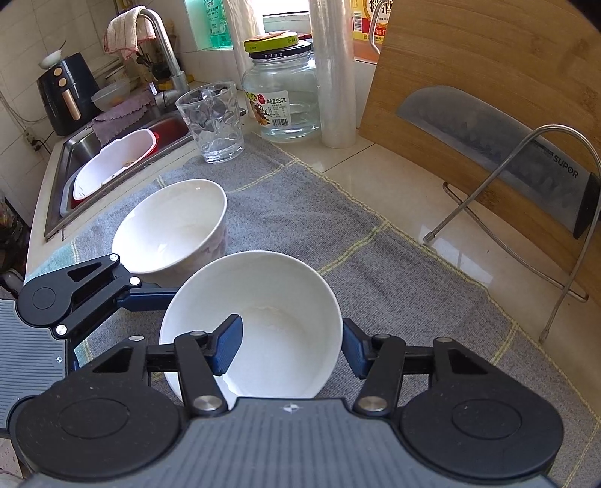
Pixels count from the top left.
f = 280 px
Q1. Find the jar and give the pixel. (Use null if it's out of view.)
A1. 282,94

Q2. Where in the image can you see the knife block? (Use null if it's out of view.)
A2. null

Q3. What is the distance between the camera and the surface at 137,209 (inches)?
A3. 9.3

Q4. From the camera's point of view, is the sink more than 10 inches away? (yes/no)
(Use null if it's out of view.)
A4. yes

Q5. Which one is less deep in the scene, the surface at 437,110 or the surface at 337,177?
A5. surface at 437,110

